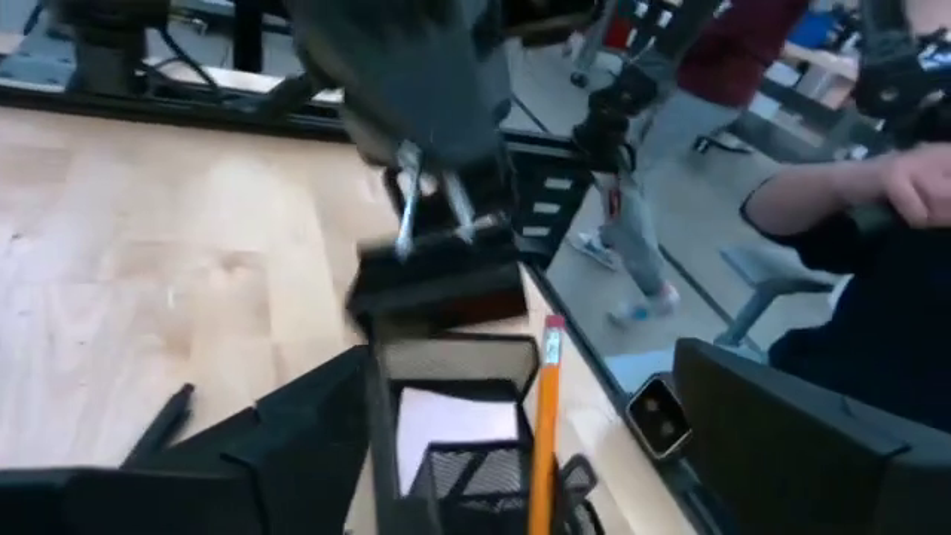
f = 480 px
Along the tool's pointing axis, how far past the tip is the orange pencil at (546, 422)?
6.1cm
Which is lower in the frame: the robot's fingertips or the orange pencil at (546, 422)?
the orange pencil at (546, 422)
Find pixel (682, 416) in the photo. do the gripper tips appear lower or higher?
higher
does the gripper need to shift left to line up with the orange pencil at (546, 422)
no
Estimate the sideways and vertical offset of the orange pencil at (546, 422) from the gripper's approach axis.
right by 1.6cm, down by 6.5cm
